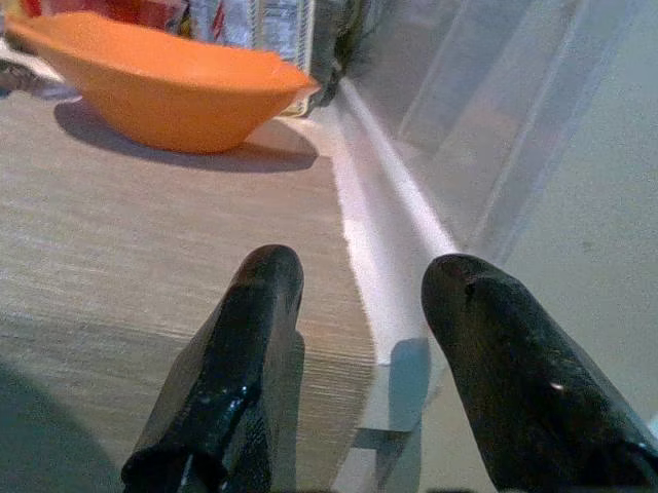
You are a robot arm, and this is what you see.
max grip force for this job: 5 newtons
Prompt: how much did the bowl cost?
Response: i can't tell the price of the bowl from a photo.

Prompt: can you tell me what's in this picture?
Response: two black gripper fingers point toward a light brown surface with an orange bowl on it, with some packaging behind it and a pale, see-through panel on the right.

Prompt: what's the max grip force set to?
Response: the max grip force is set to 5 newtons.

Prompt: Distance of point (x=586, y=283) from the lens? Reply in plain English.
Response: It's 12.4 cm away.

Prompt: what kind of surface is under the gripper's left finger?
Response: a light brown, wood-look surface

